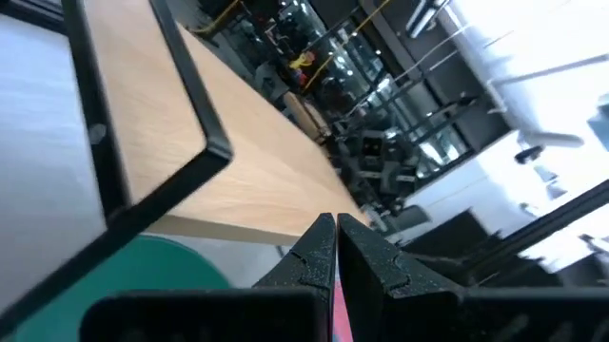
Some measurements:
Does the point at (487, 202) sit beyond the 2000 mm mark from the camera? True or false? True.
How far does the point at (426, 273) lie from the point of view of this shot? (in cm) The estimated depth of the point at (426, 273) from the camera is 6.4 cm.
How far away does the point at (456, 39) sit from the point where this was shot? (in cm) The camera sees the point at (456, 39) at a depth of 347.3 cm.
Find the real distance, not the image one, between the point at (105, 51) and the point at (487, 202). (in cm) The point at (487, 202) lies at a distance from the point at (105, 51) of about 403.4 cm.
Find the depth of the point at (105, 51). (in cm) The estimated depth of the point at (105, 51) from the camera is 12.1 cm.
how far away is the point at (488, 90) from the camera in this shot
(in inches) The camera sees the point at (488, 90) at a depth of 137.5 in.
